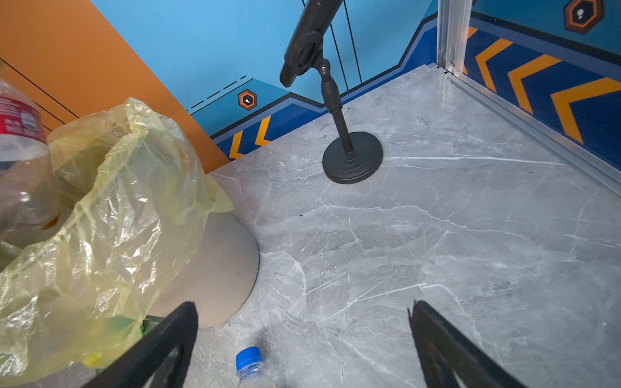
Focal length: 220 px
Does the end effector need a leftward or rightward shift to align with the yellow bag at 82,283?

left

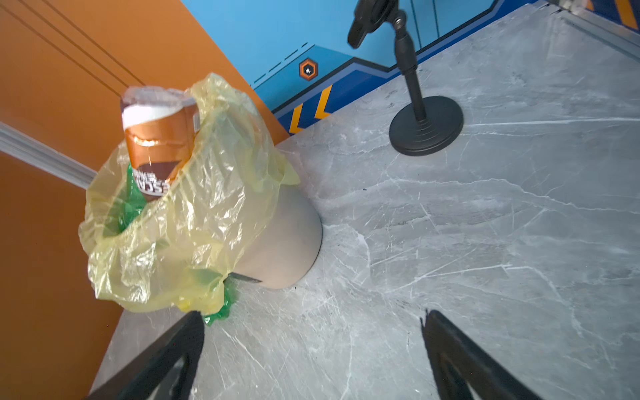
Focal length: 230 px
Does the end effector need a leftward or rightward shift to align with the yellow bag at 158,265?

left

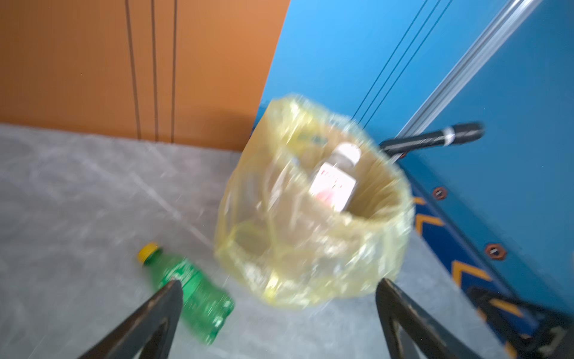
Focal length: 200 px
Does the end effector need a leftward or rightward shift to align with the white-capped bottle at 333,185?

right

